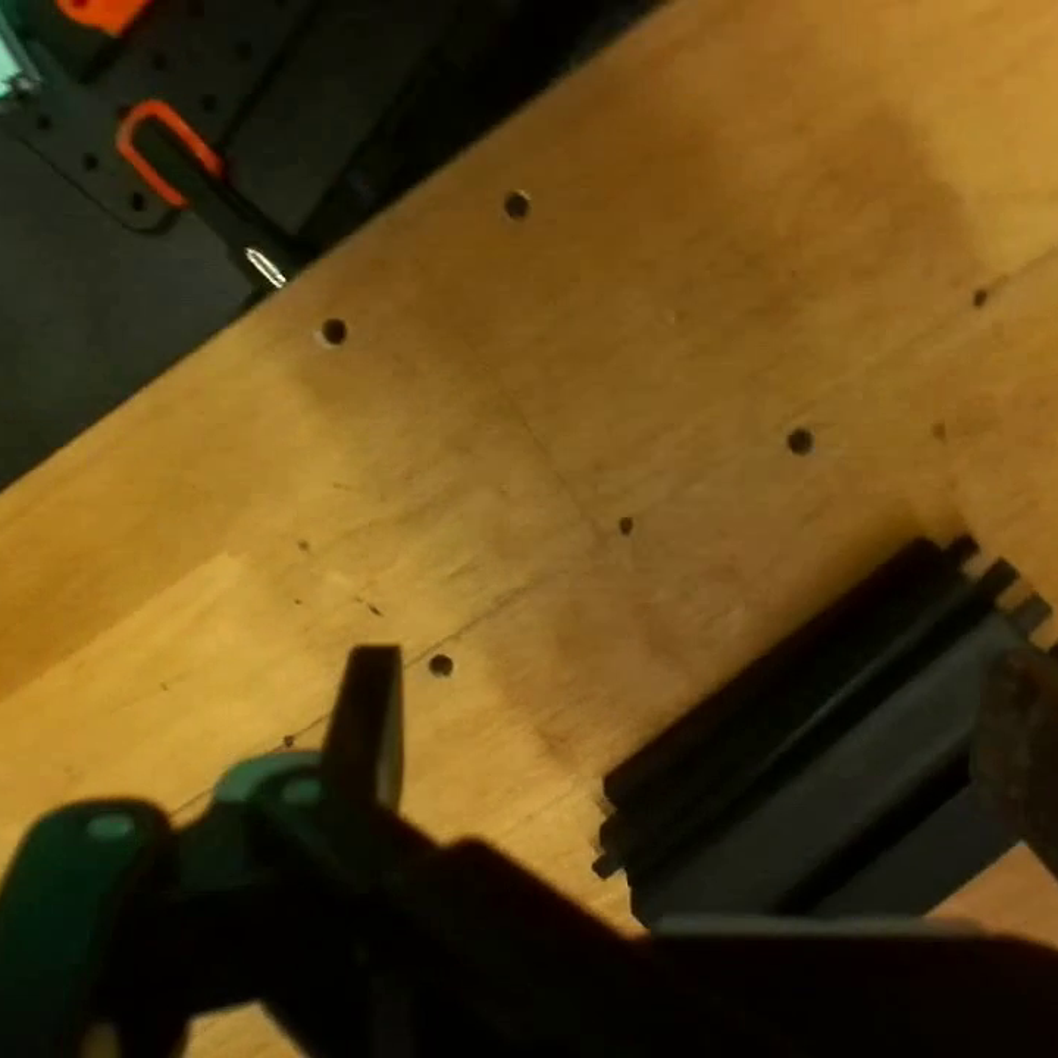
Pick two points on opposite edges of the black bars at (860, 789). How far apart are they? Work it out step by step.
Physical span: about 11.0 cm
Opposite edges: (761, 657), (942, 898)
Span in pixels = sqrt((942 - 761)^2 + (898 - 657)^2) = 301 px
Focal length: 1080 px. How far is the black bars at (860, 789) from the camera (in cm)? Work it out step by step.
Distance from the camera = focal length * physical span / span in pixels = 1080 * 11.0 / 301 = 39.5 cm
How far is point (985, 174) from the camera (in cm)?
36.9
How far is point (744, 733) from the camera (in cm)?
40.2
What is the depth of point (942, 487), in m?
0.392
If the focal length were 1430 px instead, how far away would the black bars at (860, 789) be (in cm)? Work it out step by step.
Distance from the camera = focal length * physical span / span in pixels = 1430 * 11.0 / 301 = 52.3 cm
